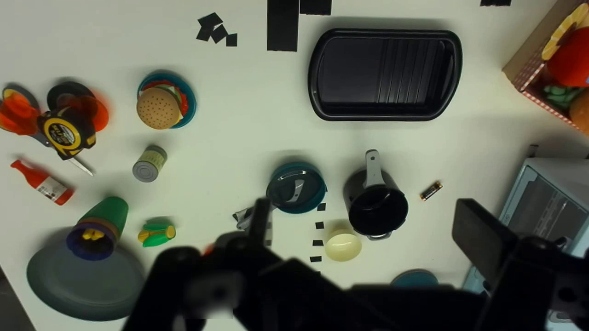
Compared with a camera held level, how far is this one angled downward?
60 degrees
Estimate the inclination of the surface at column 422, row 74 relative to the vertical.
89 degrees
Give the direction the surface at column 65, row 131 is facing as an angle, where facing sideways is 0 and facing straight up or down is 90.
82 degrees
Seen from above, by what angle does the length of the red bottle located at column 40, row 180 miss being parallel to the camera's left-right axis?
50 degrees
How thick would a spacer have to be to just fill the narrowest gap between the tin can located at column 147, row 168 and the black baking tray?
28.5 centimetres
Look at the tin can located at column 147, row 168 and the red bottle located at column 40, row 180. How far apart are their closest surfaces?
17.5 centimetres
